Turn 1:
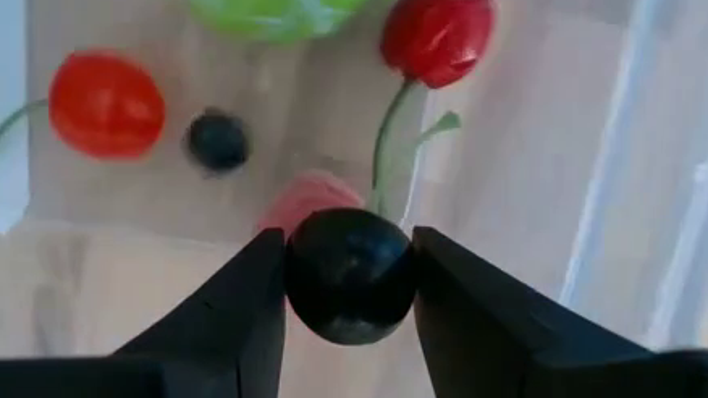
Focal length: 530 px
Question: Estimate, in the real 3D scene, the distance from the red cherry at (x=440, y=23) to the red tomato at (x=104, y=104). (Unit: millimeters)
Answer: 79 millimetres

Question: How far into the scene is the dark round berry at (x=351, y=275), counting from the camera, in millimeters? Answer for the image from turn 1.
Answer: 90 millimetres

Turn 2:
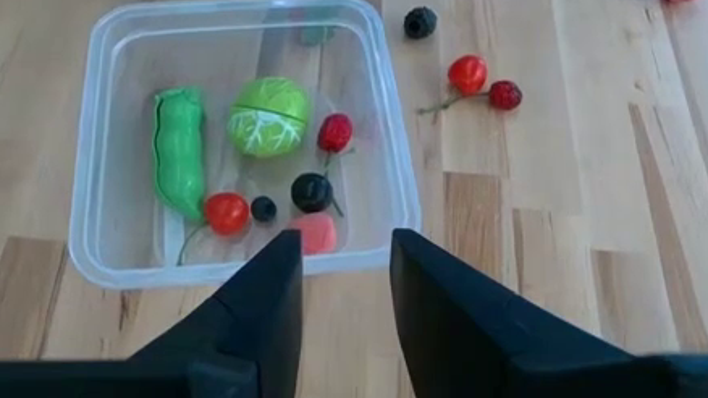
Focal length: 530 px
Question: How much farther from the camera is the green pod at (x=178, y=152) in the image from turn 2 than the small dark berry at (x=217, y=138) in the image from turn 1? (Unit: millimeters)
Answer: 185 millimetres

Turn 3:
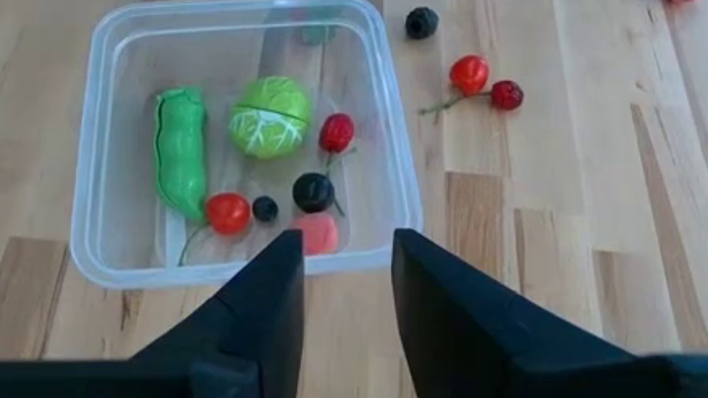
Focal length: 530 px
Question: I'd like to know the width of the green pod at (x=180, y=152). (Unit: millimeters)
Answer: 30 millimetres

